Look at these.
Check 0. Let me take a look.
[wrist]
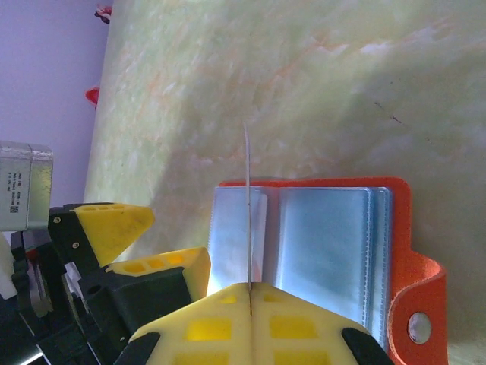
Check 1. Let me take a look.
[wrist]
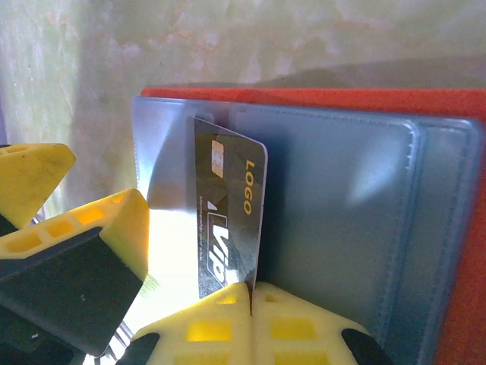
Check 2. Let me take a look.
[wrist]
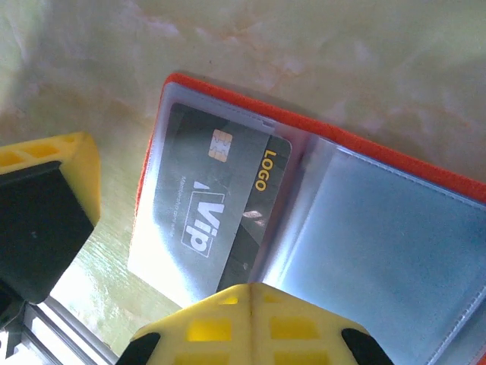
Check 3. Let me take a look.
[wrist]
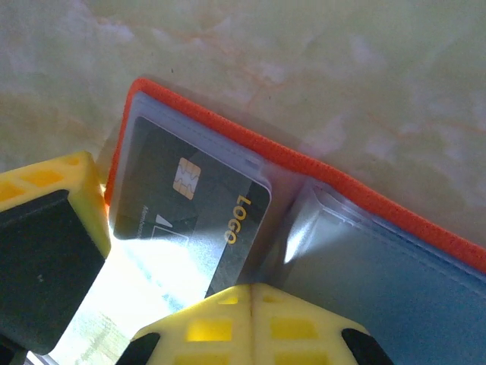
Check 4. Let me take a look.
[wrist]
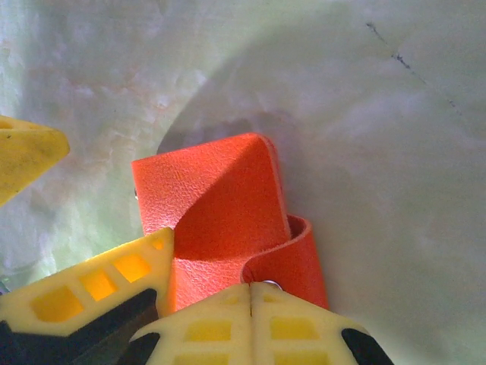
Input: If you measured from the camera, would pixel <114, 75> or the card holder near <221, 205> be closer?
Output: The card holder near <221, 205>
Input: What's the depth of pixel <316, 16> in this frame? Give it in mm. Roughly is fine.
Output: Approx. 92 mm
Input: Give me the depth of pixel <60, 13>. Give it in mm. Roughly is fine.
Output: Approx. 166 mm
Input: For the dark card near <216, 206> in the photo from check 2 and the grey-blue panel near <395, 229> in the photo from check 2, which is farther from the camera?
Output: The dark card
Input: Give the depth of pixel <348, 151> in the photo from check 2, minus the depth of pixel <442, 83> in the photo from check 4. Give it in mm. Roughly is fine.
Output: 24 mm
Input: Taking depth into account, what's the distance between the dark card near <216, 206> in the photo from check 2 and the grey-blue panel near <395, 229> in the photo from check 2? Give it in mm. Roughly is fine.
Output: Approx. 70 mm
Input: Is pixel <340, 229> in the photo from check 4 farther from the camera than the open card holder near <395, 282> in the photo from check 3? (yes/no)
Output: Yes
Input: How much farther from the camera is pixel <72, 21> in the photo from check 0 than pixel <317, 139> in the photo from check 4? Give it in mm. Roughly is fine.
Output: 494 mm
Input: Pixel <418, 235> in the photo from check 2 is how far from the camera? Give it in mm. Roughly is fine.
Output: Approx. 95 mm
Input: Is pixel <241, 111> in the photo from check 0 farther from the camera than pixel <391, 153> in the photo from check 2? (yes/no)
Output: Yes
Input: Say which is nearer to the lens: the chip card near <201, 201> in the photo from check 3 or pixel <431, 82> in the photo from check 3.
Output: Pixel <431, 82> in the photo from check 3
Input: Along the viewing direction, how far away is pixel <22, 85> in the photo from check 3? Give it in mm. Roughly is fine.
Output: Approx. 136 mm
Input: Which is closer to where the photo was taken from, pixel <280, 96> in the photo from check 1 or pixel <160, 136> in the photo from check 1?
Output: Pixel <280, 96> in the photo from check 1
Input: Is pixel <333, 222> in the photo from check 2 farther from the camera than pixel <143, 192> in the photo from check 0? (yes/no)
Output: No
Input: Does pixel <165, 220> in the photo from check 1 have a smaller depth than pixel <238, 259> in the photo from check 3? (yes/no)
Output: No
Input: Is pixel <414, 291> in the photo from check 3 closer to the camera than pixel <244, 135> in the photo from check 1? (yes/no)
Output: Yes
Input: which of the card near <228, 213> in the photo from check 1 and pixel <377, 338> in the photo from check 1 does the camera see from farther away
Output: The card near <228, 213> in the photo from check 1
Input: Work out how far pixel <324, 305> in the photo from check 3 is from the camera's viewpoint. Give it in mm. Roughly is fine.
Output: Approx. 87 mm
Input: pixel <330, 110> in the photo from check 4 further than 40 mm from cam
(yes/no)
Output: Yes
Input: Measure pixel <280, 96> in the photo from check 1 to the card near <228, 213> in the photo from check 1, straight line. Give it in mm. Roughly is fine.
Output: Approx. 42 mm
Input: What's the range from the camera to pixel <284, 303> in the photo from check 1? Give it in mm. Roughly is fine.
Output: Approx. 76 mm
